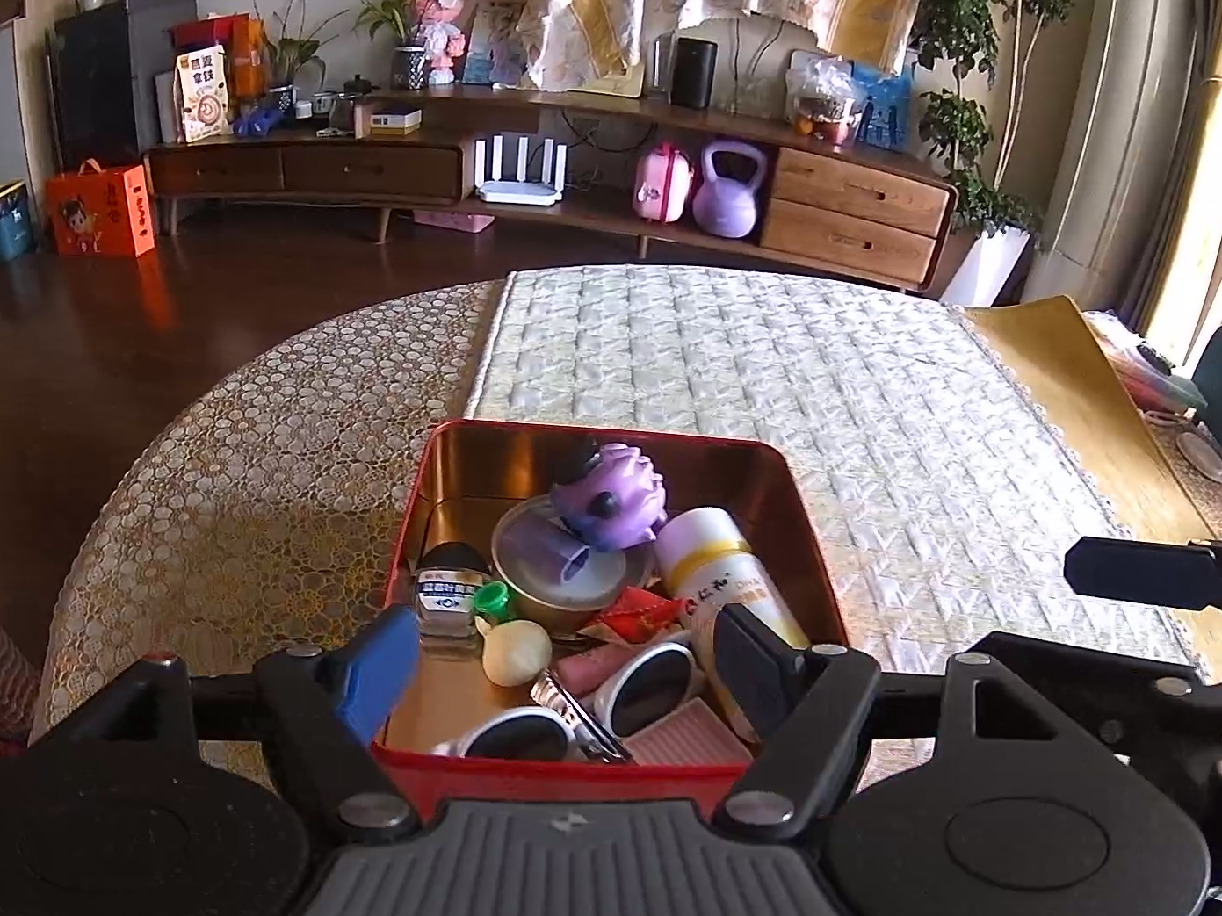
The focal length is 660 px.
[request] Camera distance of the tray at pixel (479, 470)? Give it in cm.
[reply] 34
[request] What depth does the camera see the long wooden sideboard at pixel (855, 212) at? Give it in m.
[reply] 1.53
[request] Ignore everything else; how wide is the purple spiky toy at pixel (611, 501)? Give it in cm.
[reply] 5
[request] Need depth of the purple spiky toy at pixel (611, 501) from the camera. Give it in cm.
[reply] 28
